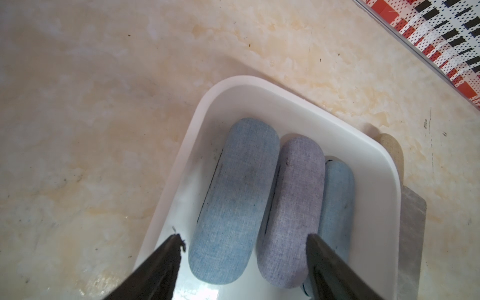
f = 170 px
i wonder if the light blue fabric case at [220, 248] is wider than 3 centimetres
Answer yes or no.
yes
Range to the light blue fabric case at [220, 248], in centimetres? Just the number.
15.4
